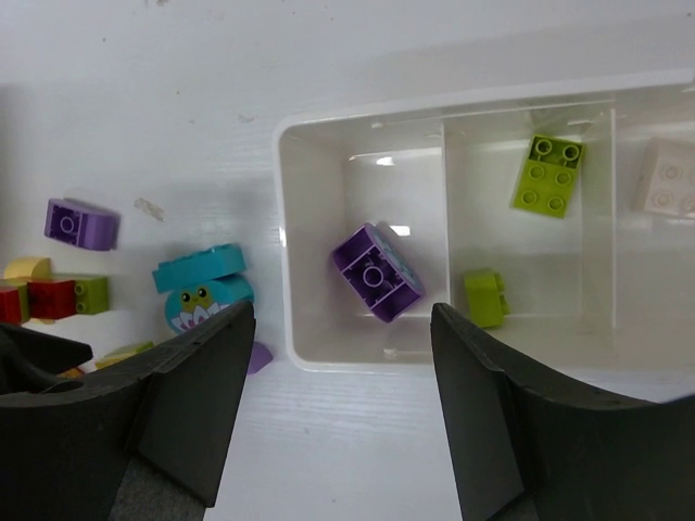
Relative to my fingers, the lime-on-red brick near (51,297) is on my left.
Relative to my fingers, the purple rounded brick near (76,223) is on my left.
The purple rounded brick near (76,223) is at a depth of 0.359 m.
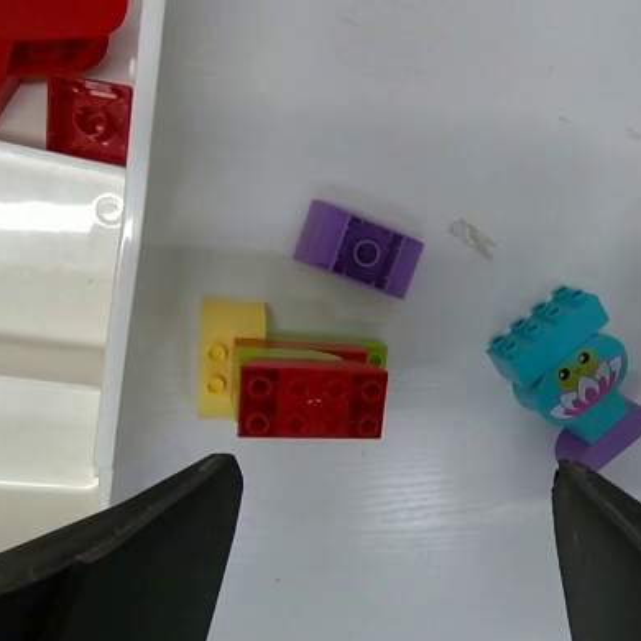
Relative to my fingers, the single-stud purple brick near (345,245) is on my left.
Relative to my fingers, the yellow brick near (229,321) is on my left.
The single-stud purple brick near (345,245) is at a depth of 0.321 m.
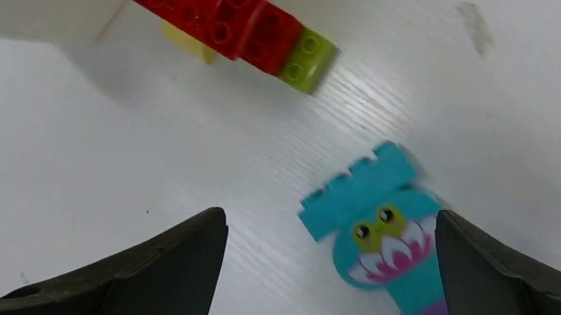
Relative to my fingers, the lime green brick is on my left.
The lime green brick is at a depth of 0.224 m.
